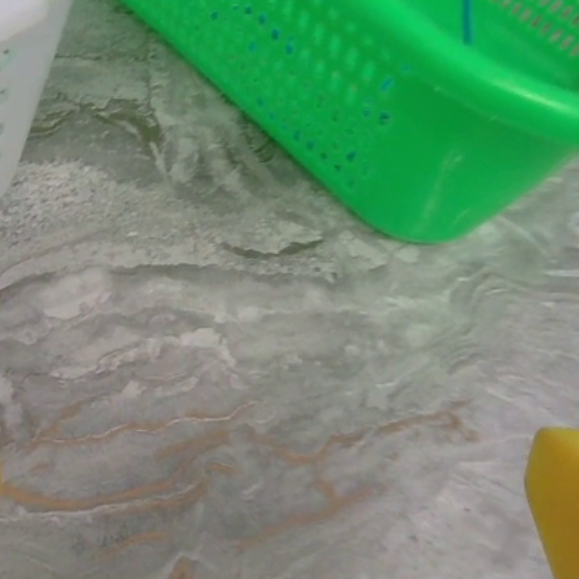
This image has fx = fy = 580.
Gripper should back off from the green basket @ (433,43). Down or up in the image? Down.
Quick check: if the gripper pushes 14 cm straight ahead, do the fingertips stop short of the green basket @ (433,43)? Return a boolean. False
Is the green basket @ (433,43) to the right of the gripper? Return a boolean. True
